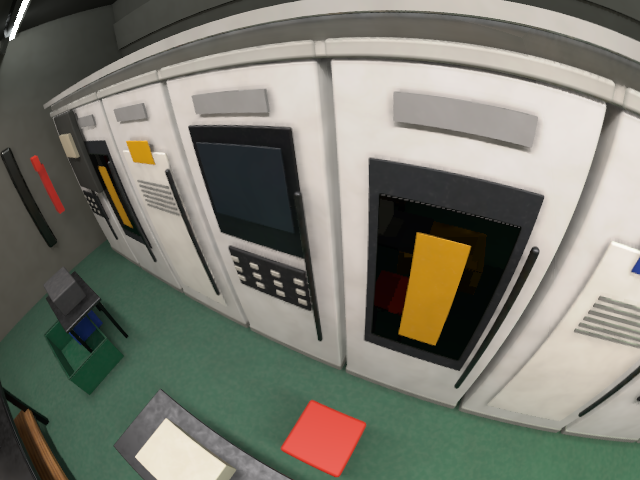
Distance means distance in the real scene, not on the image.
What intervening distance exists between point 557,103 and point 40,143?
18.531 feet

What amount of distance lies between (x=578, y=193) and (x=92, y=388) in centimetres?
415.9

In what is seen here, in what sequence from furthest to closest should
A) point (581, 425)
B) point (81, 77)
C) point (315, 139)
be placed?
point (81, 77) → point (581, 425) → point (315, 139)

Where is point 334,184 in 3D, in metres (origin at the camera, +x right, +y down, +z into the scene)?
(0.071, -0.273, 1.453)

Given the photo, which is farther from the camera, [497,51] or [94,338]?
[94,338]

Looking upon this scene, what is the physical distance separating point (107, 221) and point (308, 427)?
3550 millimetres

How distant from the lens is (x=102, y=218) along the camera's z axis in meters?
3.64

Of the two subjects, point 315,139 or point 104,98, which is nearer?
point 315,139

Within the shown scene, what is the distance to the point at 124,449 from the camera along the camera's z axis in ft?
4.44

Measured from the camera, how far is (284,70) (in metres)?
1.10

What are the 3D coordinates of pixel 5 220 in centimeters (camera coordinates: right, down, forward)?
(-473.7, -29.4, 270.7)

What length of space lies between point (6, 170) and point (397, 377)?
18.546ft

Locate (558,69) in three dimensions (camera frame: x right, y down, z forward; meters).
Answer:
(0.731, -0.522, 0.603)

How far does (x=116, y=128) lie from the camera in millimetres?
1999

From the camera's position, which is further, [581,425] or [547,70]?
[581,425]

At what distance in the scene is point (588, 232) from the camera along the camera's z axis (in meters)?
0.84

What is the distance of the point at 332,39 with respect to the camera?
91.7 centimetres

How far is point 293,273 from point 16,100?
4.83m

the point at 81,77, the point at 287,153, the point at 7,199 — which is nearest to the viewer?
the point at 287,153

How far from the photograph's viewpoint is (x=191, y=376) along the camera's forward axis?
100.71 inches

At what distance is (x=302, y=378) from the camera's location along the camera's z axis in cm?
251.9

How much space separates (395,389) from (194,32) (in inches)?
111.09

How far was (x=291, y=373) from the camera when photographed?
2.57 metres
